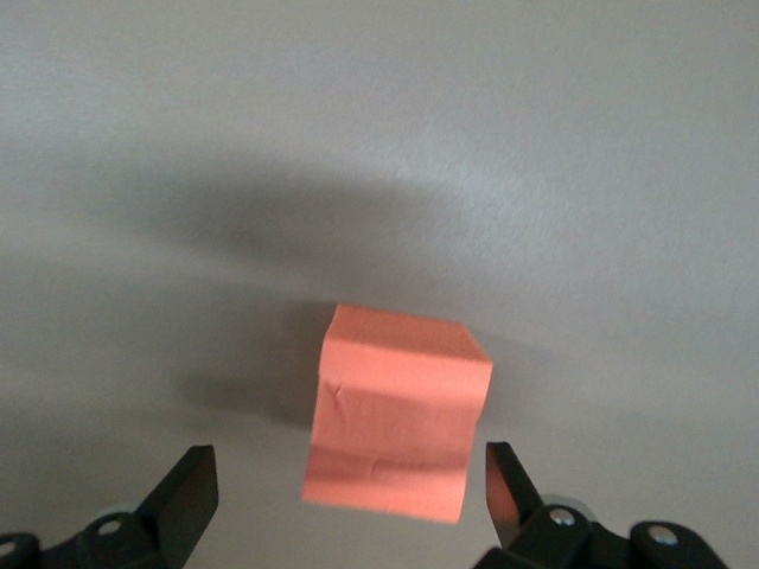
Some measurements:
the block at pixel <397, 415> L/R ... right
